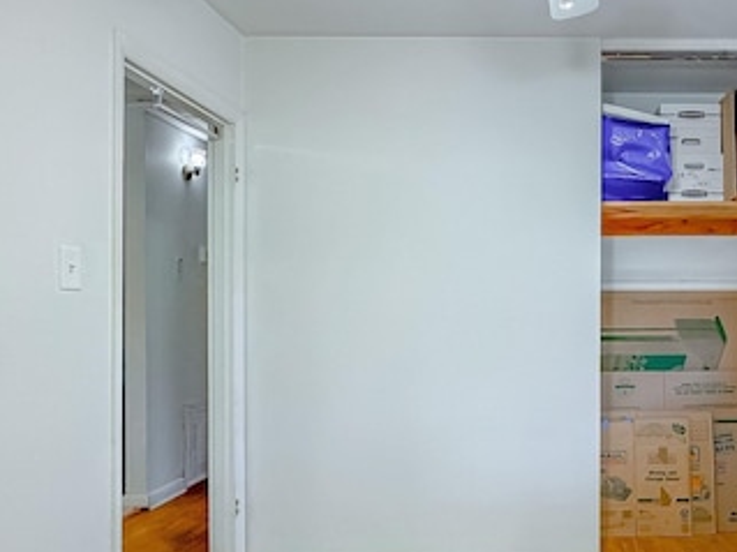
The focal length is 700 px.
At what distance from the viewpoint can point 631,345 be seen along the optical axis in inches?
140

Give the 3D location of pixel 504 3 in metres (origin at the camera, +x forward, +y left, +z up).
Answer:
(2.69, -0.54, 1.05)

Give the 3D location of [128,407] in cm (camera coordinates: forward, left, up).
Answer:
(446, 135, -78)

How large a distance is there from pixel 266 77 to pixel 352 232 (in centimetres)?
79

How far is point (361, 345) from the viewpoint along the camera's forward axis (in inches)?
124

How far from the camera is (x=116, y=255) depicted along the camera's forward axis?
236 centimetres

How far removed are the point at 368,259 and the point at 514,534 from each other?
136cm

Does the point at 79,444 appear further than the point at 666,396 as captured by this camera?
No

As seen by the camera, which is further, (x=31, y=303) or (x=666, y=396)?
(x=666, y=396)

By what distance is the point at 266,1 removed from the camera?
289cm

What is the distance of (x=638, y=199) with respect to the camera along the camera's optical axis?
10.3 ft

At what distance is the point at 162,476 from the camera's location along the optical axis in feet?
14.9

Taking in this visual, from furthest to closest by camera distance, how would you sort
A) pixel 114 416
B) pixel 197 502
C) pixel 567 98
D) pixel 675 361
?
1. pixel 197 502
2. pixel 675 361
3. pixel 567 98
4. pixel 114 416

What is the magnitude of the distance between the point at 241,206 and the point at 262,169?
0.62 ft

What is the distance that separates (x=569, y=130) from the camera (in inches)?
117

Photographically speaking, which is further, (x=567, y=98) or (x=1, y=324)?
(x=567, y=98)

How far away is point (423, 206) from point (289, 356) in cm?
89

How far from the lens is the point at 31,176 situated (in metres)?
2.04

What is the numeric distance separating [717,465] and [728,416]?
0.26 m

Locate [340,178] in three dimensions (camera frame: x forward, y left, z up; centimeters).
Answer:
(318, 10, 42)

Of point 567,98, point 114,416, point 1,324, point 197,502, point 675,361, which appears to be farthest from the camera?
point 197,502

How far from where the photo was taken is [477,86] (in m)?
3.06

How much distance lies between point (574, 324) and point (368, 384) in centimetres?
94
